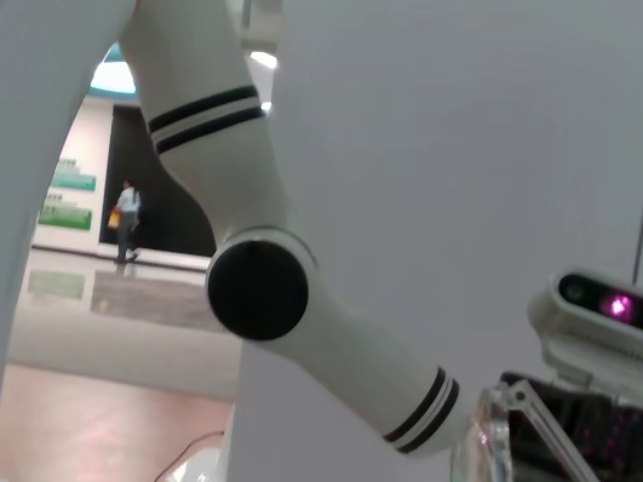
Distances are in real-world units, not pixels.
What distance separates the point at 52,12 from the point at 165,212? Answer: 465.7 cm
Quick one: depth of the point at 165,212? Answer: 484.8 cm
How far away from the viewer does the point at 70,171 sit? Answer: 495.8 cm
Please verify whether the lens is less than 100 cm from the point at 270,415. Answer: Yes
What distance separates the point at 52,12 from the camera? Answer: 28.5 cm
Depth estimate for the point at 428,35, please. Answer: 72.0 cm
